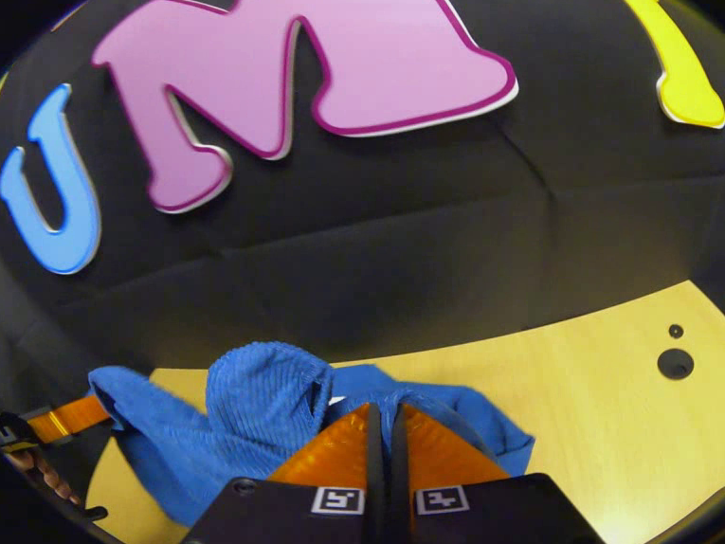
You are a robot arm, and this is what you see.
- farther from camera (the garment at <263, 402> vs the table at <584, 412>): The table
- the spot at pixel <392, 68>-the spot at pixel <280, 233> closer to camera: The spot at pixel <392, 68>
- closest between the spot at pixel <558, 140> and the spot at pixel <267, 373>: The spot at pixel <267, 373>
